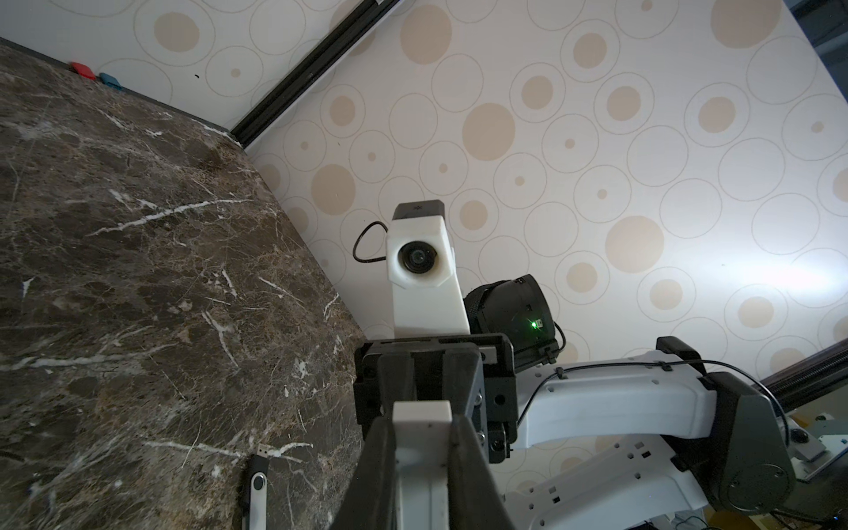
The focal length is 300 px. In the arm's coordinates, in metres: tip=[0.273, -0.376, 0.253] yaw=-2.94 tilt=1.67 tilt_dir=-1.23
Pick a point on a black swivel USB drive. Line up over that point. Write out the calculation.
Black swivel USB drive: at (257, 486)
Spot straight below the gripper: below the picture
Error right in the picture: about 0.061 m
Error up in the picture: about 0.129 m
Picture right, in the arm's axes = (cos(yaw), sin(yaw)) = (cos(-2.94), sin(-2.94)) = (-0.980, -0.200)
Picture up, in the arm's axes = (-sin(yaw), cos(yaw)) = (0.200, -0.980)
Move = error right * picture right + error up * picture up = 0.061 * (-0.980, -0.200) + 0.129 * (0.200, -0.980) = (-0.034, -0.139) m
Goal = tip + move = (0.273, -0.376) + (-0.034, -0.139) = (0.239, -0.515) m
Length of the move = sqrt((-0.034)^2 + (-0.139)^2) = 0.143 m
Lined up to begin with (within 0.02 m)? 0.143 >= 0.02, so no
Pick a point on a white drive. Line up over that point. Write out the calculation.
White drive: at (422, 412)
Spot straight below the gripper: below the picture
Error right in the picture: about -0.009 m
Error up in the picture: about -0.003 m
Picture right, in the arm's axes = (cos(yaw), sin(yaw)) = (cos(-2.94), sin(-2.94)) = (-0.980, -0.200)
Picture up, in the arm's axes = (-sin(yaw), cos(yaw)) = (0.200, -0.980)
Move = error right * picture right + error up * picture up = -0.009 * (-0.980, -0.200) + (-0.003) * (0.200, -0.980) = (0.008, 0.005) m
Goal = tip + move = (0.273, -0.376) + (0.008, 0.005) = (0.281, -0.371) m
Length of the move = sqrt(0.008^2 + 0.005^2) = 0.009 m
Lined up to begin with (within 0.02 m)? 0.009 < 0.02, so yes
